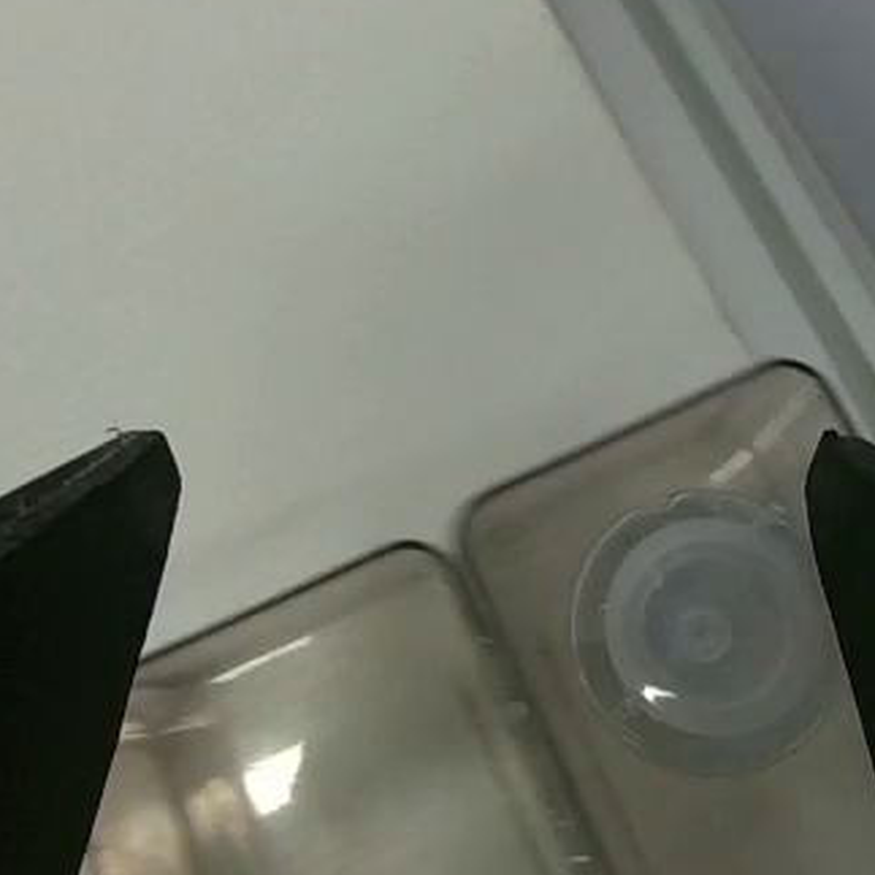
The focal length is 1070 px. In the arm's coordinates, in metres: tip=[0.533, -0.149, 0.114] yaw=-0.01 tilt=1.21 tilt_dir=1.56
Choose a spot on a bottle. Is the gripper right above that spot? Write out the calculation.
Bottle: at (702, 632)
Where the gripper would land: (490, 520)
Gap right in the image ≈ 0.046 m
Gap up in the image ≈ -0.019 m
Image right, in the arm's axes = (cos(yaw), sin(yaw)) = (cos(-0.01), sin(-0.01)) = (1.000, -0.010)
Image up, in the arm's axes = (-sin(yaw), cos(yaw)) = (0.010, 1.000)
Move = gap right × image right + gap up × image up = 0.046 × (1.000, -0.010) + (-0.019) × (0.010, 1.000) = (0.046, -0.019) m
New position = tip + move = (0.533, -0.149) + (0.046, -0.019) = (0.579, -0.168) m
Distance to move = √(0.046² + (-0.019)²) = 0.050 m
Lined up (within 0.02 m)? 0.050 ≥ 0.02, so no
